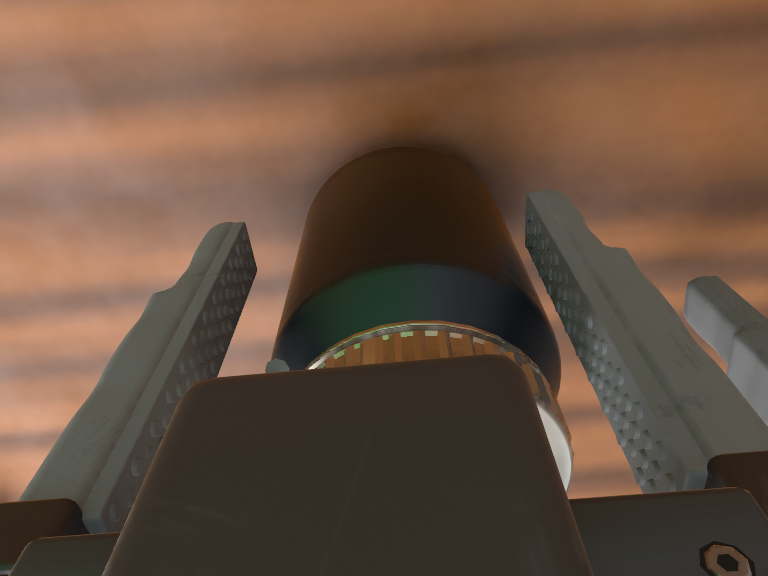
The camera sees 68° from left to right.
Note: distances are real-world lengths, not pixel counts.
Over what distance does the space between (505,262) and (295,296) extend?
2.12 inches

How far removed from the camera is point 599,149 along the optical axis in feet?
0.680

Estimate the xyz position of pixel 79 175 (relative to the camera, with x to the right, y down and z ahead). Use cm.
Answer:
(-11.3, -4.2, 21.2)

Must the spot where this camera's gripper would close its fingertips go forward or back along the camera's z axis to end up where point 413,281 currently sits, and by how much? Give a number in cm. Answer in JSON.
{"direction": "back", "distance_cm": 4.1}

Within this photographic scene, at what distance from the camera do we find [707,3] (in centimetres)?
18.3

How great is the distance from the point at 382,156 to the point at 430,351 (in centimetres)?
10.1

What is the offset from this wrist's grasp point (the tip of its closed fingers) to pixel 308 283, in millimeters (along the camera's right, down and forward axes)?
(-20, 15, -26)

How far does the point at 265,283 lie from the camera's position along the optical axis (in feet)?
0.775

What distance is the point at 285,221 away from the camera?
0.727ft

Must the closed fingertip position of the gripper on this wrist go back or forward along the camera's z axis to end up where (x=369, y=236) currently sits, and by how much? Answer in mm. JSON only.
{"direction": "back", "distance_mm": 24}

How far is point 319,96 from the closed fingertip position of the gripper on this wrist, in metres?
0.062

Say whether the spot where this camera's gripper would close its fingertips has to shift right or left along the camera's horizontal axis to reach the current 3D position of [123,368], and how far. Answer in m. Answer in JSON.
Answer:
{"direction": "left", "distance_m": 0.050}

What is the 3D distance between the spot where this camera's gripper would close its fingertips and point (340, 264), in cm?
3.4

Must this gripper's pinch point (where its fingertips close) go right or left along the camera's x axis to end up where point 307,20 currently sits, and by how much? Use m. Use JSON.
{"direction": "left", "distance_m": 0.026}

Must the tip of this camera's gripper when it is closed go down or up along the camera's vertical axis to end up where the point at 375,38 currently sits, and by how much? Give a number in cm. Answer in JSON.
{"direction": "up", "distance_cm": 6.6}

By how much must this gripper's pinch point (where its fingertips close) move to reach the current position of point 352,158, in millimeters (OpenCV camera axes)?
(-12, -31, 41)

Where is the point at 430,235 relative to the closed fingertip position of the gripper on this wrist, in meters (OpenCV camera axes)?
(0.011, 0.003, -0.028)

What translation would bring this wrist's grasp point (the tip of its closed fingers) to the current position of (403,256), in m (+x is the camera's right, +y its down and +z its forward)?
(0.004, 0.009, -0.037)

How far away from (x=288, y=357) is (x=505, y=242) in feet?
0.223

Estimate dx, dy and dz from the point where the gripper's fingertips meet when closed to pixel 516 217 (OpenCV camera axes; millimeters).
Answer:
(51, -11, 53)
